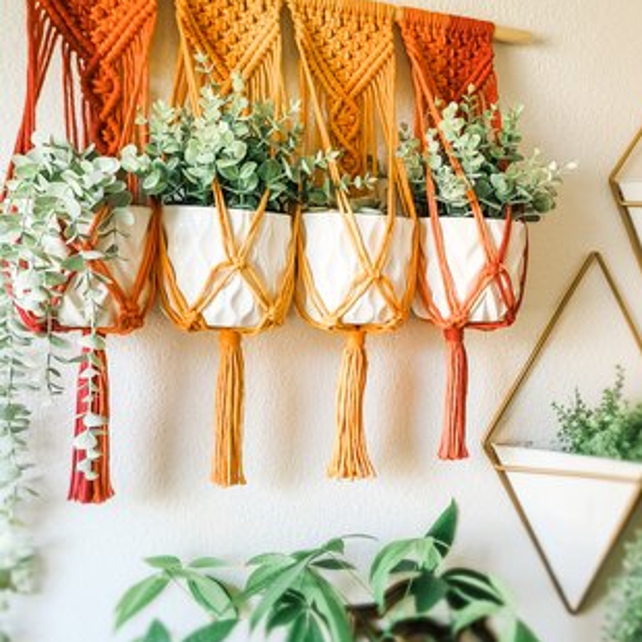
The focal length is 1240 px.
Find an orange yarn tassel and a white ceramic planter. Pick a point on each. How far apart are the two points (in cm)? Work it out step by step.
Orange yarn tassel: at (88, 409), depth ≈ 117.5 cm
White ceramic planter: at (572, 510), depth ≈ 143.6 cm
Offset in the image plane ≈ 51.4 cm
Depth offset = 143.6 − 117.5 = 26.1 cm
Straight-line distance = √(offset in the image plane² + depth offset²) = √(51.4² + 26.1²) = 57.6 cm
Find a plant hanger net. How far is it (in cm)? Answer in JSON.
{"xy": [96, 114], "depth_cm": 116.6}
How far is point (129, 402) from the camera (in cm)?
126.4
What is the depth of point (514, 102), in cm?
143.1
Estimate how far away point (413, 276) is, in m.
1.276
